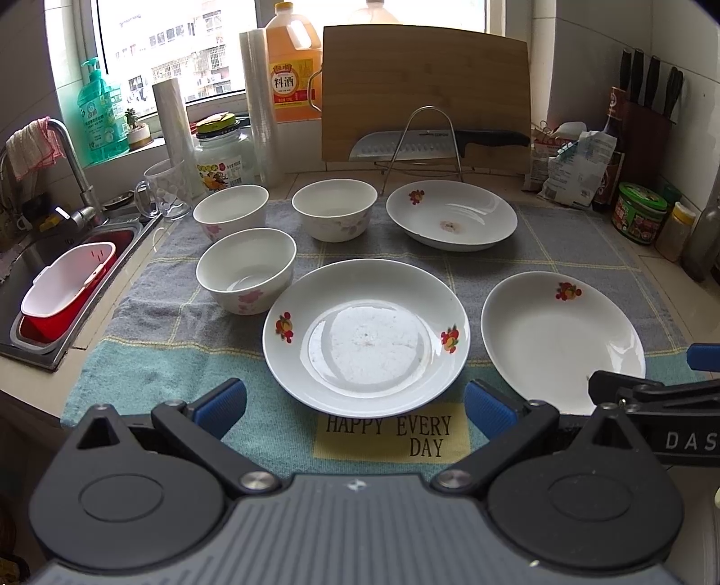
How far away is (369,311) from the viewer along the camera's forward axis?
33.1 cm

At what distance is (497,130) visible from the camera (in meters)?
0.449

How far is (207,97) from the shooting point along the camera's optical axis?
24.43 inches

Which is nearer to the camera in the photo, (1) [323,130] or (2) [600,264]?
(2) [600,264]

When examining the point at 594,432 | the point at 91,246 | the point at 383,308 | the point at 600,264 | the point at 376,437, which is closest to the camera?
the point at 594,432

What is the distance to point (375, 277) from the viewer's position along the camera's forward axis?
1.129ft

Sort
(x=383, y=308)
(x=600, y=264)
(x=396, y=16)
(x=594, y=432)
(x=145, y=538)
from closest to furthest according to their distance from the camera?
1. (x=145, y=538)
2. (x=594, y=432)
3. (x=383, y=308)
4. (x=600, y=264)
5. (x=396, y=16)

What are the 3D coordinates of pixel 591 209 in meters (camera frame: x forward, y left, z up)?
(0.481, -0.425, 0.165)

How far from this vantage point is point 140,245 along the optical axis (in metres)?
0.473

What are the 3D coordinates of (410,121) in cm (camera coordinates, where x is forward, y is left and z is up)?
(47.1, -8.4, 28.1)

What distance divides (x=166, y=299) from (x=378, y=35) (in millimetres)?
511

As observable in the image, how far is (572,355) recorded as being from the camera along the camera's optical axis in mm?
276

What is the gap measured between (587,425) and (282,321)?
268 mm

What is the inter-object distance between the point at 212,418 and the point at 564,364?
0.299 m

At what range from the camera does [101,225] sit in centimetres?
56.0

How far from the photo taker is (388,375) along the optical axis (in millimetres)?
278

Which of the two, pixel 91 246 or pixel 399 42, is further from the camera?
pixel 91 246

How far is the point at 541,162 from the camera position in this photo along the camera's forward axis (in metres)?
0.501

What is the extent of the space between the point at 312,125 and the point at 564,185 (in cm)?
46.7

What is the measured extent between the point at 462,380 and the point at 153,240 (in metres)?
0.501

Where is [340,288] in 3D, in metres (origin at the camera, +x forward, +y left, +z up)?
(0.342, 0.017, 0.012)

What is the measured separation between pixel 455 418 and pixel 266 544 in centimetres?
23.4

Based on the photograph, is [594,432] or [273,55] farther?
[273,55]
